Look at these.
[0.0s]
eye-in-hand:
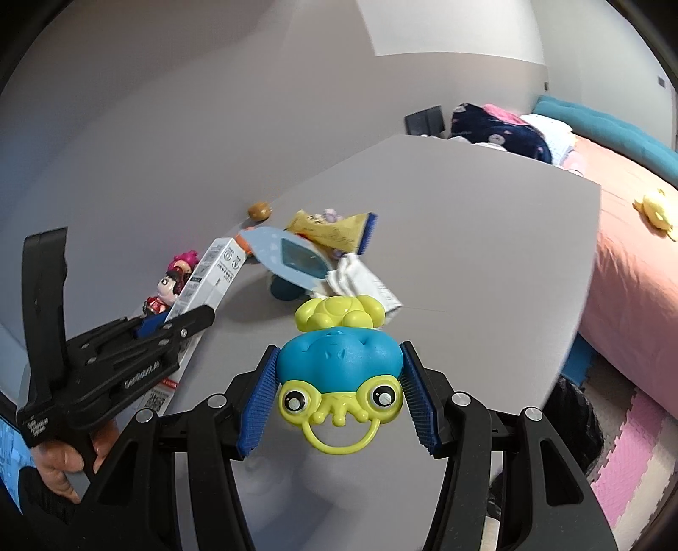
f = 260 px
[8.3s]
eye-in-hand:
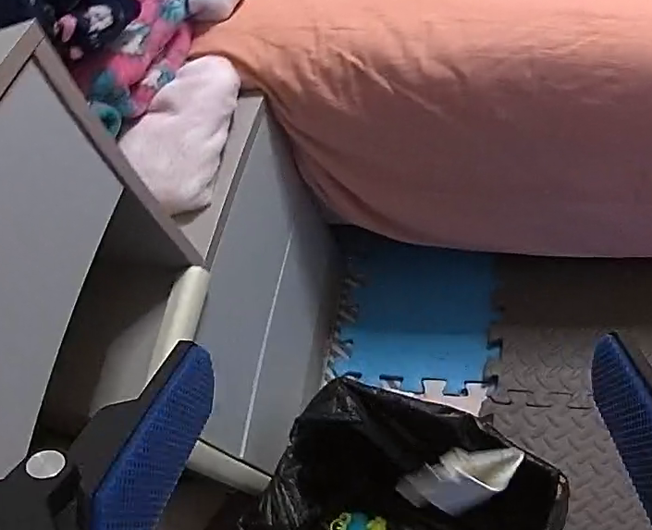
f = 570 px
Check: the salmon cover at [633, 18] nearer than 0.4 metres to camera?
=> no
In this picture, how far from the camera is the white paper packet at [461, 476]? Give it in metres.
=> about 0.629 metres
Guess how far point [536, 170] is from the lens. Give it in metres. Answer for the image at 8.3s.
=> about 0.724 metres
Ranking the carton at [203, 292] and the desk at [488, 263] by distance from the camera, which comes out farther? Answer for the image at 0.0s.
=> the desk
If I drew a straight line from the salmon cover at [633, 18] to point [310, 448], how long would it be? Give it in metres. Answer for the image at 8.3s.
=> about 0.680 metres
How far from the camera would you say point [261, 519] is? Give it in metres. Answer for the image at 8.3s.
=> about 0.634 metres
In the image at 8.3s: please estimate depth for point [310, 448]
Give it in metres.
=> about 0.693 metres
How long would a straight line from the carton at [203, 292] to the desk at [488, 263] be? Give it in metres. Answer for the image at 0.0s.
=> about 0.264 metres
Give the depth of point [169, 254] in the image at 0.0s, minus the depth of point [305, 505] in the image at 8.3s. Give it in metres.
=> -0.272 metres
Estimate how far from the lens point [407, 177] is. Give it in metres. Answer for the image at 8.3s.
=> about 0.787 metres
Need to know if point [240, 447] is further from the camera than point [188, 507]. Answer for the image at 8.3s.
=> no
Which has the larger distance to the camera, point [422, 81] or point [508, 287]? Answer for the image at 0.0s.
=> point [422, 81]
